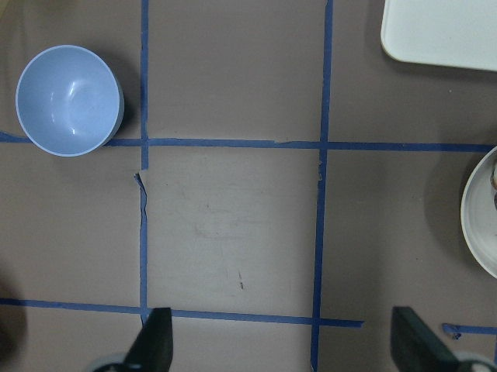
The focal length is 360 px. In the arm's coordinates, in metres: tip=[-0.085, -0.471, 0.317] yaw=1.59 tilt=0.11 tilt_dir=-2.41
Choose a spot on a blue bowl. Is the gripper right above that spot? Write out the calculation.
Blue bowl: pixel (70, 102)
Going straight down, the gripper lands at: (280, 223)
Error right in the picture ≈ -0.277 m
Error up in the picture ≈ 0.167 m
Picture right, in the arm's axes = (cos(yaw), sin(yaw)) = (cos(1.59), sin(1.59)) = (-0.019, 1.000)
Picture up, in the arm's axes = (-sin(yaw), cos(yaw)) = (-1.000, -0.019)
Move = error right × picture right + error up × picture up = -0.277 × (-0.019, 1.000) + 0.167 × (-1.000, -0.019) = (-0.162, -0.280) m
Goal = tip + move = (-0.085, -0.471) + (-0.162, -0.280) = (-0.247, -0.751) m
Distance to move = √((-0.162)² + (-0.280)²) = 0.323 m
Lined up (within 0.02 m)? 0.323 ≥ 0.02, so no
